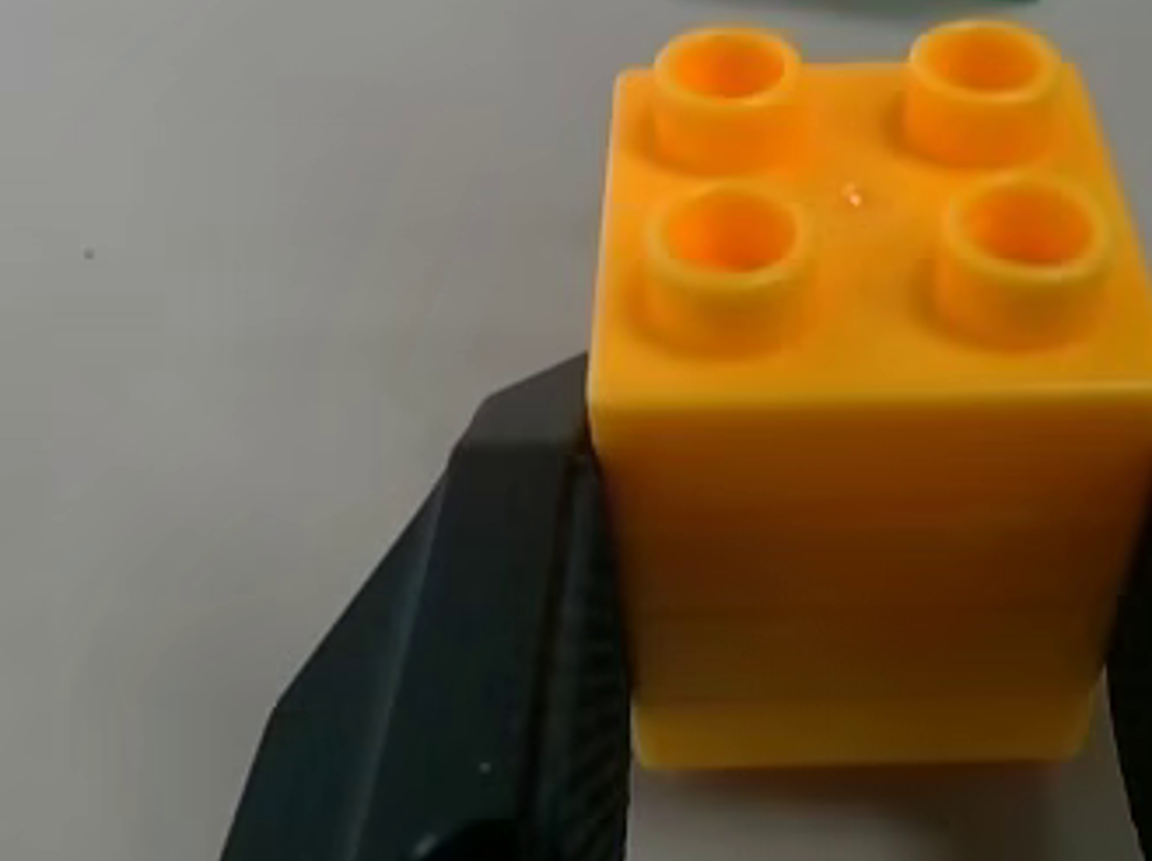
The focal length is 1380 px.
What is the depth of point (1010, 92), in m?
0.09
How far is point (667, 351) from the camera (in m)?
0.08
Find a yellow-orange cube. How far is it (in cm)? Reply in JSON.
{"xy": [880, 393], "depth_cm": 7.5}
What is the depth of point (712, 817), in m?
0.09
